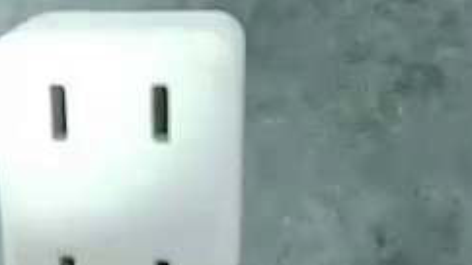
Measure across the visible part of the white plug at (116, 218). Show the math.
Actual size: about 3.0 cm
Edges: (0, 218), (238, 218)
Apparent size = 238 - 0 = 238 px
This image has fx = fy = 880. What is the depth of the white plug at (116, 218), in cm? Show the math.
Depth = focal length * actual size / apparent size = 880 * 3.0 / 238 = 11.1 cm
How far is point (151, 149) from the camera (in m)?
0.106
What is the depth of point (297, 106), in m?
0.193
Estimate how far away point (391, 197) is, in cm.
19.3
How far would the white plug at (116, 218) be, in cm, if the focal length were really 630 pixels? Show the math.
Depth = focal length * actual size / apparent size = 630 * 3.0 / 238 = 7.9 cm
